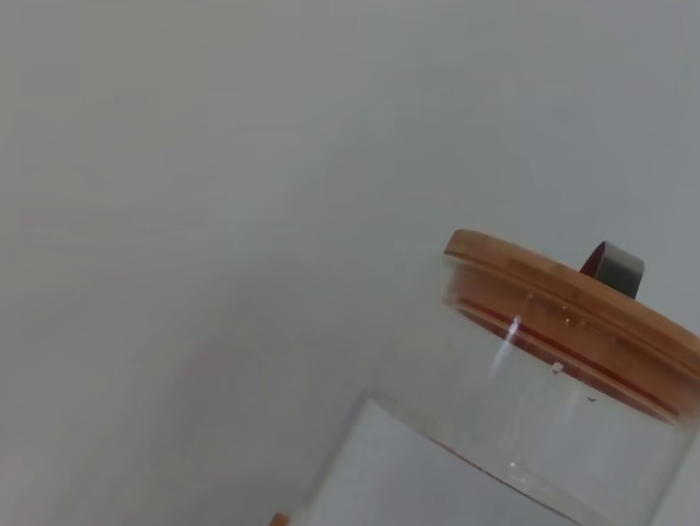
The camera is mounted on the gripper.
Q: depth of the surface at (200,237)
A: 47.7 centimeters
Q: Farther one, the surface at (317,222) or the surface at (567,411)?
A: The surface at (317,222)
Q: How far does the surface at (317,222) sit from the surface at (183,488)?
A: 16.8 centimeters
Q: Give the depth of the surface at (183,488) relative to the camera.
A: 50.7 centimeters
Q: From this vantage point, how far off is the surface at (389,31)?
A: 49.7 centimeters
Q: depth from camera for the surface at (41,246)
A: 44.6 centimeters
